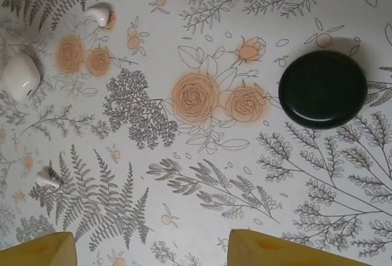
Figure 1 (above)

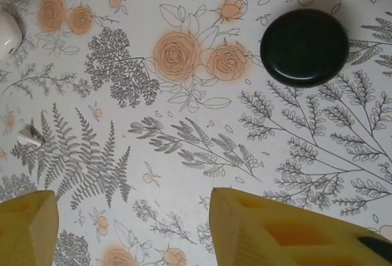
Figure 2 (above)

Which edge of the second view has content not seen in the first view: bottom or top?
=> bottom
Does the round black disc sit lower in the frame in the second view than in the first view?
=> no
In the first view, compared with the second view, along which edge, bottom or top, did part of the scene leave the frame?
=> bottom
